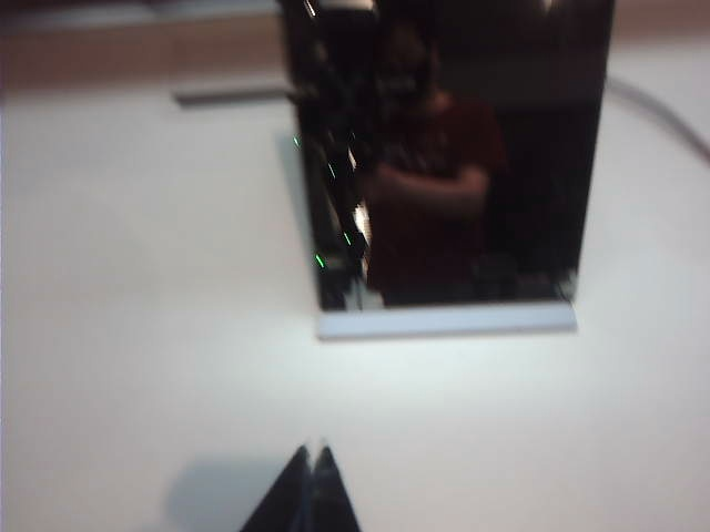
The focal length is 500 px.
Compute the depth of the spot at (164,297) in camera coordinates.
~40.5 cm.

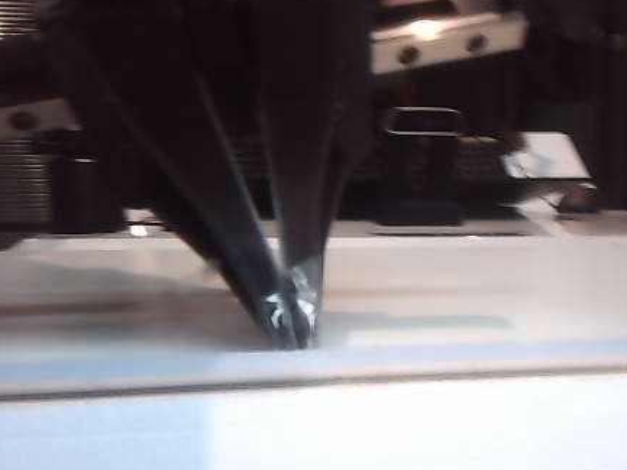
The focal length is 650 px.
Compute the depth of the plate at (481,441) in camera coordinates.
~11.4 cm.

